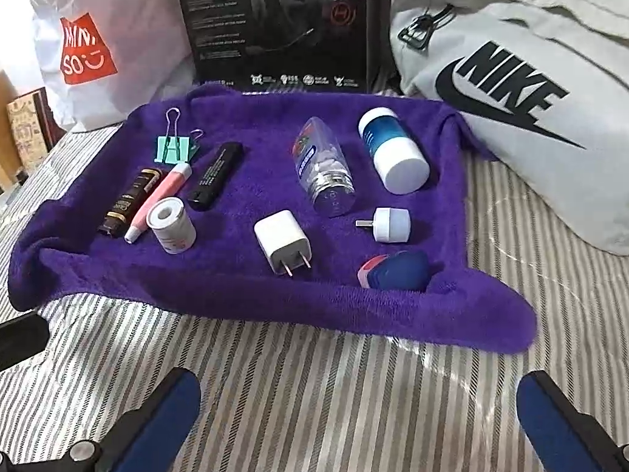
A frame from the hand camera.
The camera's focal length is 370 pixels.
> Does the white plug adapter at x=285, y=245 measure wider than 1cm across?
yes
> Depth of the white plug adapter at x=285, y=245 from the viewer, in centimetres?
Its depth is about 22cm.
